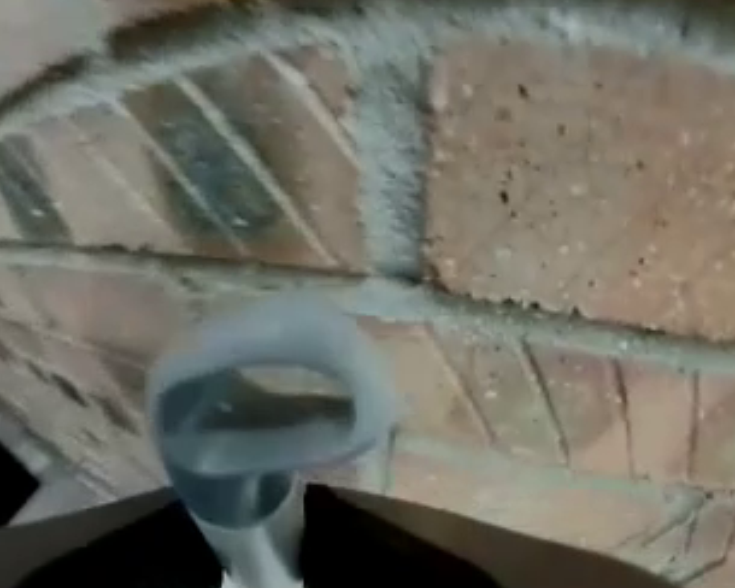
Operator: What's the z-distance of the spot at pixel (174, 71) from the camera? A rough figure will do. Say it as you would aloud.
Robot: six centimetres
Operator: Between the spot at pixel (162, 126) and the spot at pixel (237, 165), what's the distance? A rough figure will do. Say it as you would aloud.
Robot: two centimetres
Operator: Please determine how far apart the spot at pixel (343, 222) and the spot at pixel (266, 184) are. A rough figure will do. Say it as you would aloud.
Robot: two centimetres
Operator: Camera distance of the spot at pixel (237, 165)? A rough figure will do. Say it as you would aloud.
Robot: eight centimetres
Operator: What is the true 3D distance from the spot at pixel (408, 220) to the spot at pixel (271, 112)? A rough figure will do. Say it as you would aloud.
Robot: three centimetres
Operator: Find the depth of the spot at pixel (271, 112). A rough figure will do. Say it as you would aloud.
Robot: seven centimetres
